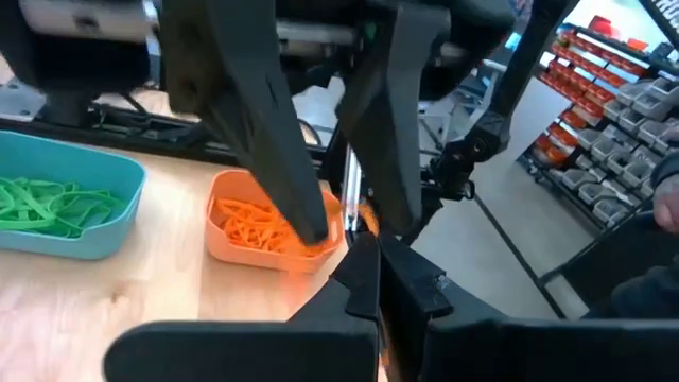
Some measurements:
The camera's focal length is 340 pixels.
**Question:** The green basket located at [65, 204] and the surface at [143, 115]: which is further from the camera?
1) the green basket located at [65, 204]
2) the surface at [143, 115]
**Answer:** 2

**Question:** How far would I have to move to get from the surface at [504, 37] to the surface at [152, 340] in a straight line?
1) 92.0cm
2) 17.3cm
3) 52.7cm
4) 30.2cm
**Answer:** 2

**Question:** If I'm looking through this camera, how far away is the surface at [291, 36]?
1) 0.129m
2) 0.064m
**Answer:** 1

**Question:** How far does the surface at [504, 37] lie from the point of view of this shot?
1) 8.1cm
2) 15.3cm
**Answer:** 2

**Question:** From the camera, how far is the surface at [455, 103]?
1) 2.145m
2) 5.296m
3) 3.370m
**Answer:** 3

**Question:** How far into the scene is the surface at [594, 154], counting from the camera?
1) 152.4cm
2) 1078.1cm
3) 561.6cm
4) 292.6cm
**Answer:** 4

